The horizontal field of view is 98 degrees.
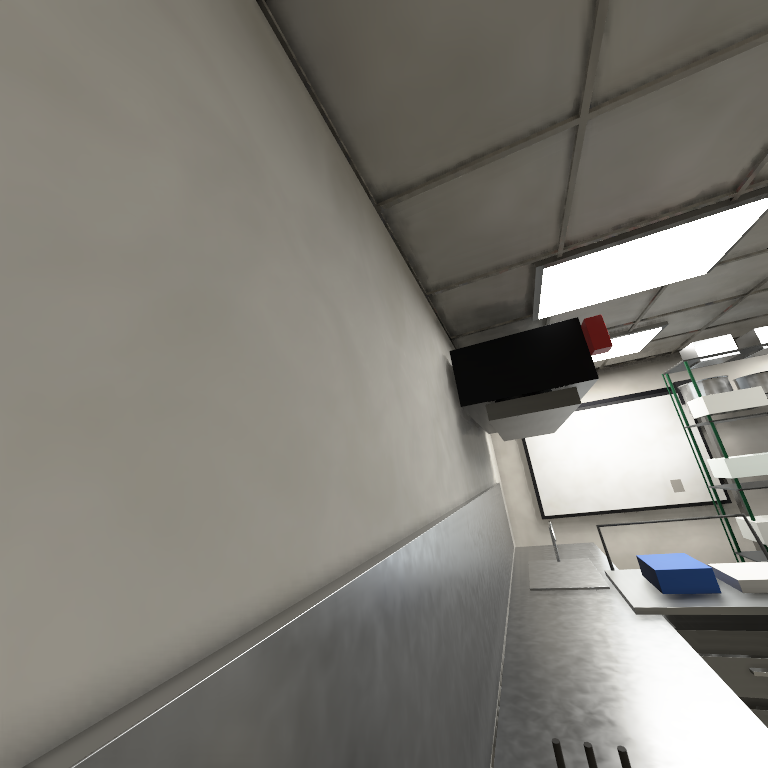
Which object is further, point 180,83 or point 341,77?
point 341,77

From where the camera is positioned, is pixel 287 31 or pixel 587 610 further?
pixel 587 610

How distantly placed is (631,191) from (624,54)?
78.0 cm

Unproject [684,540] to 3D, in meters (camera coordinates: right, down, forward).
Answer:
(3.880, 2.021, 4.259)

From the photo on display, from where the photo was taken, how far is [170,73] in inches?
20.47

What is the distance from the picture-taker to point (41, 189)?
1.053 ft

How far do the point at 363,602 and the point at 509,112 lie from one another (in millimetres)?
1685

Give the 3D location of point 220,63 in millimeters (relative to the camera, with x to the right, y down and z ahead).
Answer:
(-325, -637, 655)

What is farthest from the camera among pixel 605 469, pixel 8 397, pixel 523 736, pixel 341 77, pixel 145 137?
pixel 605 469

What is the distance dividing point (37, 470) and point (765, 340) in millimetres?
5020

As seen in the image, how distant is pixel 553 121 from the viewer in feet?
4.374

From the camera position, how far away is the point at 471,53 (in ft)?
3.550

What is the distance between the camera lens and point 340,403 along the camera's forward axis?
0.795m

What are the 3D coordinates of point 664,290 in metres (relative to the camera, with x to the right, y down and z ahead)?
(2.463, -0.821, 2.895)

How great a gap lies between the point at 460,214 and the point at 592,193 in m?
0.693

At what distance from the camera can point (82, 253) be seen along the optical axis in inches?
13.45

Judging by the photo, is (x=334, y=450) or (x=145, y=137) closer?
(x=145, y=137)

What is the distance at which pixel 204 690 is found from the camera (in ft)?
1.035

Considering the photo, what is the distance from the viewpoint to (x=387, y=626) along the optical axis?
0.674m

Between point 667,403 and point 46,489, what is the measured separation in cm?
597.3

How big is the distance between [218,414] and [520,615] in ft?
8.410

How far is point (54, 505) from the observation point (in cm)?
27.7

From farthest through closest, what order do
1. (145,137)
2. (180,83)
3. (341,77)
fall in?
(341,77)
(180,83)
(145,137)
